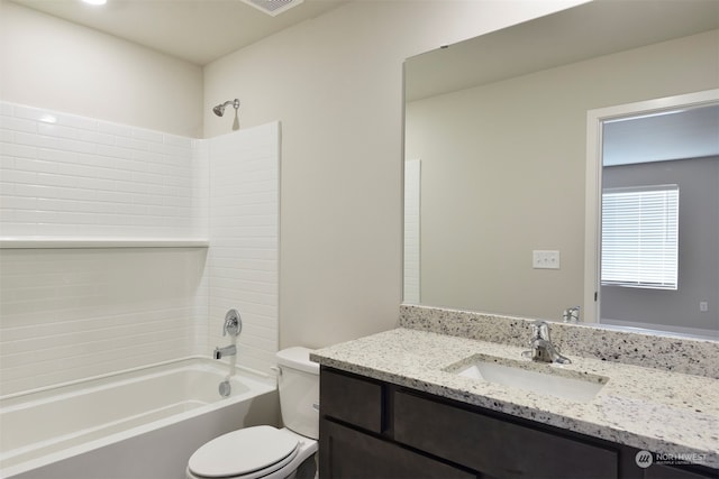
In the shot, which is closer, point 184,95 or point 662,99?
point 662,99

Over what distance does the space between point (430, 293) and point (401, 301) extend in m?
0.14

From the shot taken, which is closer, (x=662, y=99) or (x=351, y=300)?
(x=662, y=99)

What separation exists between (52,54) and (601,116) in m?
2.70

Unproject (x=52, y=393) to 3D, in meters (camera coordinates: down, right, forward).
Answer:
(0.82, -1.64, 2.24)

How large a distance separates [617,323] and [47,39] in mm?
2998

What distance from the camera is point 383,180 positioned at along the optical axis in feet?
6.36

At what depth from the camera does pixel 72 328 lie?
7.63ft

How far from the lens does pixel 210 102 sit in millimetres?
2912

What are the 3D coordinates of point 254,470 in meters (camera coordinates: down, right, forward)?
(0.87, -0.39, 1.58)

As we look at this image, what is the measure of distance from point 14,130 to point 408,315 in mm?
2207

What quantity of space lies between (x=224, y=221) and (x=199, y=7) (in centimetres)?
124

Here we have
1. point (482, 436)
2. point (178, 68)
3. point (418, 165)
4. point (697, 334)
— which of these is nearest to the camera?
point (482, 436)

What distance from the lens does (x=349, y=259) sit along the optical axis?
2.07m

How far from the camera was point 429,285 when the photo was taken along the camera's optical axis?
181cm

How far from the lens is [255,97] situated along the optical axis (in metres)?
2.57

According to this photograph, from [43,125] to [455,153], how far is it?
85.5 inches

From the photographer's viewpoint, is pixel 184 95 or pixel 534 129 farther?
pixel 184 95

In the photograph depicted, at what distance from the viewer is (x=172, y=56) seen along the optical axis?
9.12 ft

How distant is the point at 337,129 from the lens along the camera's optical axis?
2.12 m

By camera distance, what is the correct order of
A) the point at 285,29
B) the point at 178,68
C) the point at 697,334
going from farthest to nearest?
1. the point at 178,68
2. the point at 285,29
3. the point at 697,334

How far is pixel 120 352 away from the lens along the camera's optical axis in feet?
8.25

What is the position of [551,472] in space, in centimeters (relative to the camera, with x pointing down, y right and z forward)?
(52, 42, 93)
